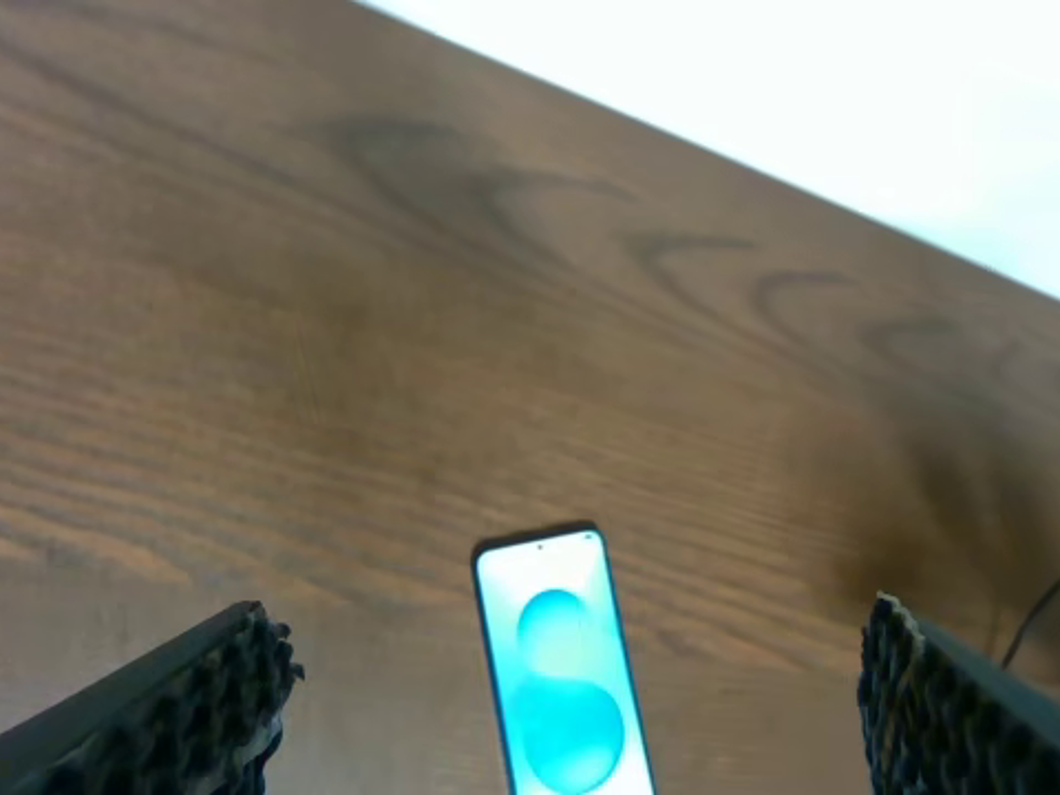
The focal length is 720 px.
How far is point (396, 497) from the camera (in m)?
0.371
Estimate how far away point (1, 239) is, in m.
0.330
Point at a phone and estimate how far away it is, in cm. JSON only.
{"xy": [548, 615], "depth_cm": 37.8}
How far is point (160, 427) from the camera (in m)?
0.336
